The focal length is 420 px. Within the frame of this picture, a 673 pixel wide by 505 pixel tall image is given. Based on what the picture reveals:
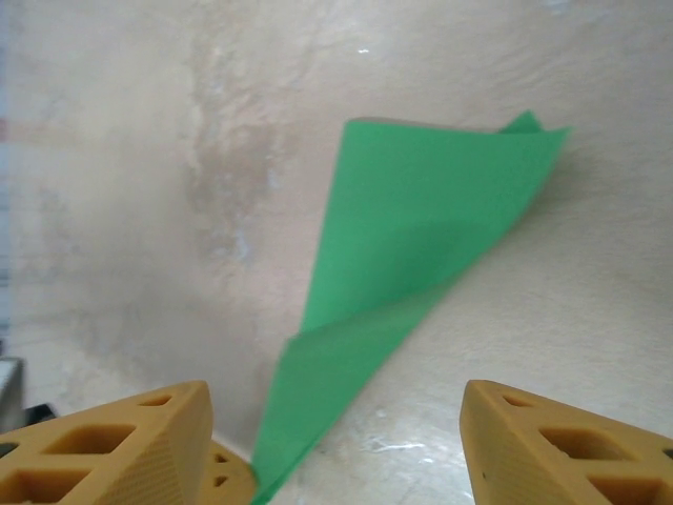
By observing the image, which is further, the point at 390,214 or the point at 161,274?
the point at 161,274

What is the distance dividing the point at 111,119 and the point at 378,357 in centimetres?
30.5

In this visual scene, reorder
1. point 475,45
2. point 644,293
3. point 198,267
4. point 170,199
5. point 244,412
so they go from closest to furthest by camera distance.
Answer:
point 644,293, point 475,45, point 244,412, point 198,267, point 170,199

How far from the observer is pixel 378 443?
171mm

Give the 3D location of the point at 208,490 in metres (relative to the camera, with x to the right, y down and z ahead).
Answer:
(-0.052, 0.099, 0.169)

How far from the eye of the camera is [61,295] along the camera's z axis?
43.4 centimetres

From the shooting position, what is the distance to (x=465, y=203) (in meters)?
0.142

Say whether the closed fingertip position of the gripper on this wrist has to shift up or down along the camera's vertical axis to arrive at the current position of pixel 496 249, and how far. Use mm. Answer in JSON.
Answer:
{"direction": "up", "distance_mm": 34}

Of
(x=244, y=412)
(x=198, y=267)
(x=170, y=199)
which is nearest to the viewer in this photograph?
(x=244, y=412)

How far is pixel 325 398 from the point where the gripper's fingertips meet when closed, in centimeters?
9.6

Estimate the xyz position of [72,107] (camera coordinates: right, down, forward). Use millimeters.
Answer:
(-256, -139, 401)

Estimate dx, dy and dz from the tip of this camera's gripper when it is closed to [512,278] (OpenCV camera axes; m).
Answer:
(0.058, -0.025, 0.041)

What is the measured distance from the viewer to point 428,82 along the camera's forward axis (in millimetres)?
153

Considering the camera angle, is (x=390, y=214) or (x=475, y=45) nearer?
(x=475, y=45)

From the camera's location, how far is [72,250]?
40.9cm

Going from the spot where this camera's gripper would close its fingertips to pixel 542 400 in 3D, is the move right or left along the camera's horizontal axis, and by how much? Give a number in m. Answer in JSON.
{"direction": "right", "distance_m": 0.040}

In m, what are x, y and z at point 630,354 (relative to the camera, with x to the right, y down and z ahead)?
(0.083, 0.029, 0.114)

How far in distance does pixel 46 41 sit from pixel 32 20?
6.7cm

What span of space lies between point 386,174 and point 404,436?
0.104m

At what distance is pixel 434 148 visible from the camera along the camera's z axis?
150 millimetres

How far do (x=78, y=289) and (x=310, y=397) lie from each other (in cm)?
32.1

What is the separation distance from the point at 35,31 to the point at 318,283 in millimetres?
515

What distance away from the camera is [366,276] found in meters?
0.172

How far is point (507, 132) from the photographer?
13.5 centimetres

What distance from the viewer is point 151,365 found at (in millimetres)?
301

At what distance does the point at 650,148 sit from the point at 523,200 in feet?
0.113

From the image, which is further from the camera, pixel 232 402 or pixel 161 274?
pixel 161 274
